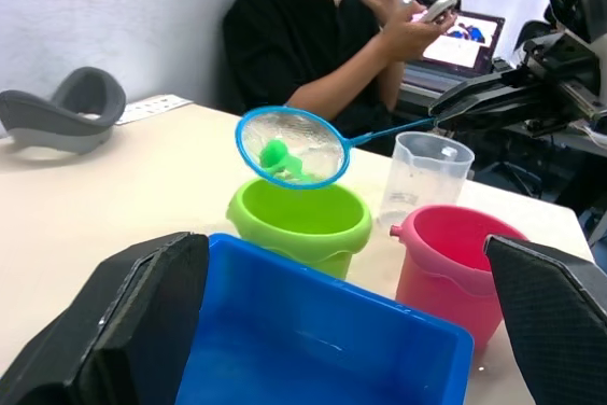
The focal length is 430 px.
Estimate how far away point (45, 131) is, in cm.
54.8
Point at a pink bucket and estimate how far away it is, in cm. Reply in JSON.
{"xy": [446, 280], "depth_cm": 32.0}
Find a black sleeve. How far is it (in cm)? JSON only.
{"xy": [264, 65], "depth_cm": 89.2}
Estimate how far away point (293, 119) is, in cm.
33.2
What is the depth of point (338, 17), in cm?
96.3
